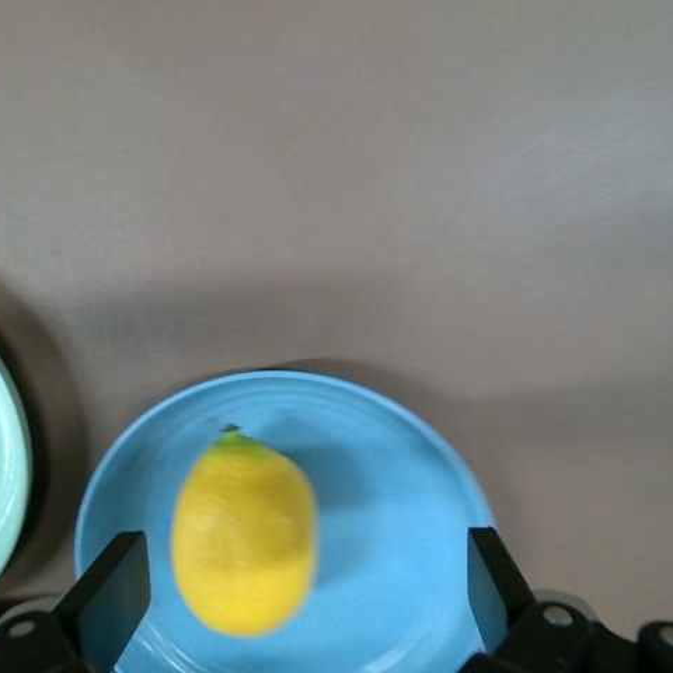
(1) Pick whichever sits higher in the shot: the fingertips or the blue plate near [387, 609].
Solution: The fingertips
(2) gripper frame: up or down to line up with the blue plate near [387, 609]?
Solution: Down
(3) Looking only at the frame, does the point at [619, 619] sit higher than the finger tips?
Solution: Nope
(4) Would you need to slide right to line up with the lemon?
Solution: Nope
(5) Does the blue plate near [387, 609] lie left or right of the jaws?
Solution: Right
